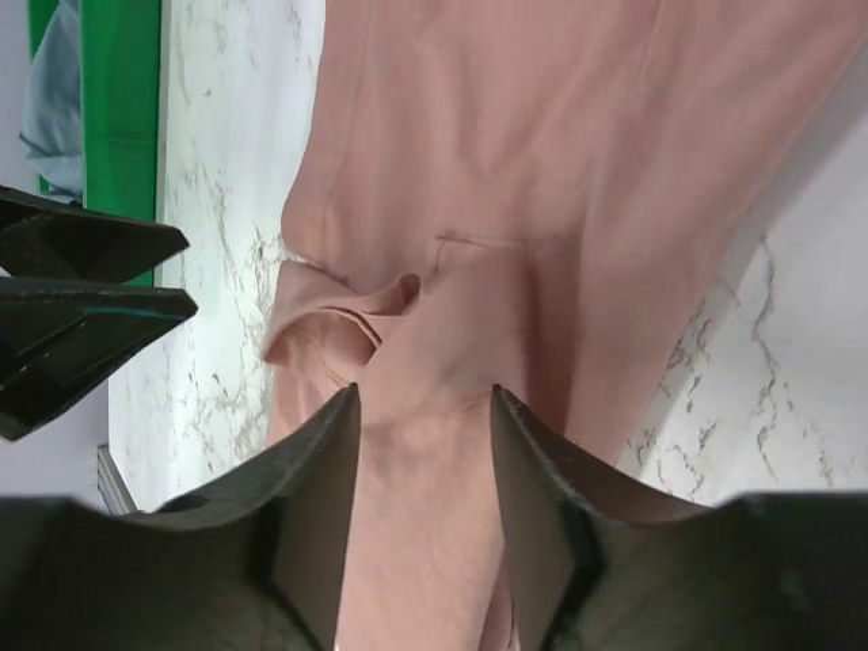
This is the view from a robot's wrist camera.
What's the camera depth reading for the cloth at 529,179?
=> about 20.5 centimetres
Looking at the image, is the cloth at 529,179 situated on the gripper's left or right?
=> right
